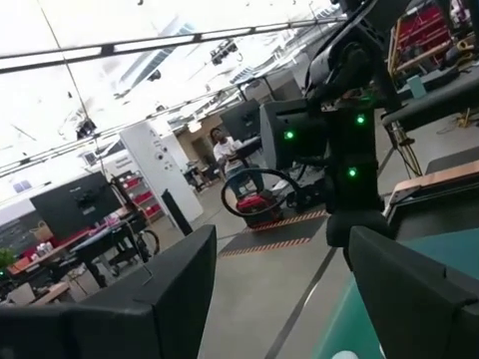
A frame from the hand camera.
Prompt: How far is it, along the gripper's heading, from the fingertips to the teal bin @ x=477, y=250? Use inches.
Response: In the pointing direction, the distance still to close between the jaws and the teal bin @ x=477, y=250 is 9.8 inches.

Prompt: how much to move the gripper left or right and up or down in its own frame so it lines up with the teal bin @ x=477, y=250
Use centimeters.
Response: To line the gripper up with the teal bin @ x=477, y=250 in its own frame, it should move 26.5 centimeters to the right and 16.0 centimeters down.

